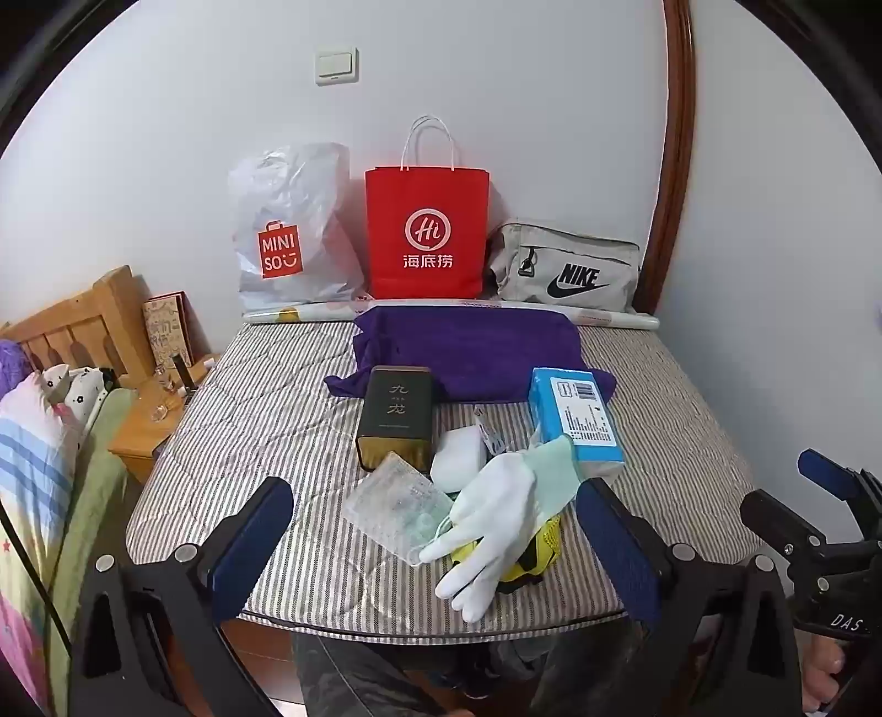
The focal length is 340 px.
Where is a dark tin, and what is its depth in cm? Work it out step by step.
Location: (394, 416)
Opposite edges: (360, 418), (433, 420)
Apparent size = sqrt((433 - 360)^2 + (420 - 418)^2) = 73 px
Real size ≈ 7.8 cm
Depth = focal length * real size / apparent size = 340 * 7.8 / 73 = 36.3 cm
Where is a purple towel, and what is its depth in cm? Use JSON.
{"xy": [469, 347], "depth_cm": 56.3}
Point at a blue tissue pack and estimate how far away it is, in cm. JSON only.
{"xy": [576, 411], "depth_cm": 37.6}
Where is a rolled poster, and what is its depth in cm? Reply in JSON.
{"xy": [606, 317], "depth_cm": 64.0}
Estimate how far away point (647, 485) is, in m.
0.360
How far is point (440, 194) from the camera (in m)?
0.550
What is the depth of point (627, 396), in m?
0.493
